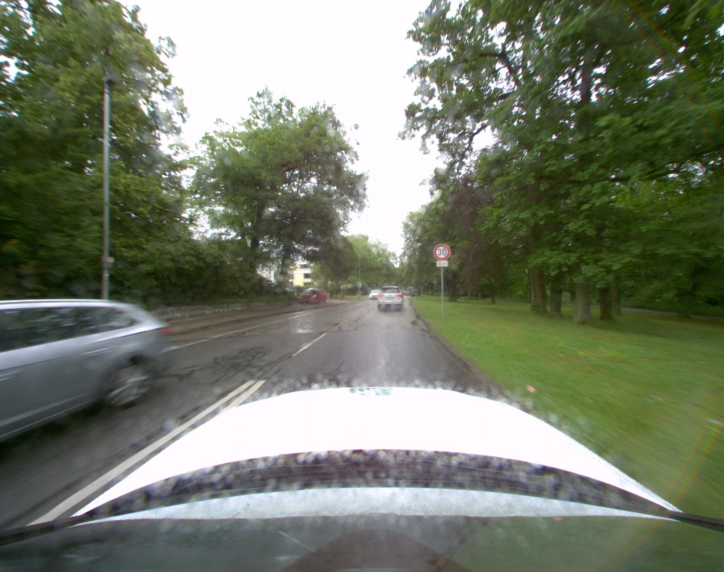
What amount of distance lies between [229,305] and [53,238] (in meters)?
9.26

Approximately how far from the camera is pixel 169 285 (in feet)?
40.0

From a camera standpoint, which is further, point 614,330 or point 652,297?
point 652,297

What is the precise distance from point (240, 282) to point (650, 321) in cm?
2405

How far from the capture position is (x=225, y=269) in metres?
15.2

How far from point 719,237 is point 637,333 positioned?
1253cm

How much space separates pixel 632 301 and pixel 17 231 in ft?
135

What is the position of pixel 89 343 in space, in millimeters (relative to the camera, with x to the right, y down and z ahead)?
(-3155, 662, 3080)

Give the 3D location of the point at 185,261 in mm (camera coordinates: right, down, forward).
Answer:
(-8274, -1049, 12377)

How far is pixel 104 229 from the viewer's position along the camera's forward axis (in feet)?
31.0

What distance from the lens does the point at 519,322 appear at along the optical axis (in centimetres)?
1019

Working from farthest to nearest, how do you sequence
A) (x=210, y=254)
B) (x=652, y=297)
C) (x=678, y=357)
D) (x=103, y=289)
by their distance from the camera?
(x=652, y=297), (x=210, y=254), (x=103, y=289), (x=678, y=357)

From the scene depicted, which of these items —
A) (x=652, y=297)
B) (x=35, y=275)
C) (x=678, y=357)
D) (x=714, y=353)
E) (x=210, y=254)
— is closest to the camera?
(x=678, y=357)

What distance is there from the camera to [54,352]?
2.79 metres

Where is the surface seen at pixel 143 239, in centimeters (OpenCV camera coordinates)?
(-937, -185, 1134)

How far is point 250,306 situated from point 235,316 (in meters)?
3.56

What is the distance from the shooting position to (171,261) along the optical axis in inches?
452

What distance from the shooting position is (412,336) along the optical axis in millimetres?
8084

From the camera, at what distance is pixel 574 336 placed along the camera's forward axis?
22.4 feet

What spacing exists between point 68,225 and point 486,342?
12.0 meters

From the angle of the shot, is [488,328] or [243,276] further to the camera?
[243,276]

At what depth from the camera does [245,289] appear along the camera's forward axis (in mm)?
18622
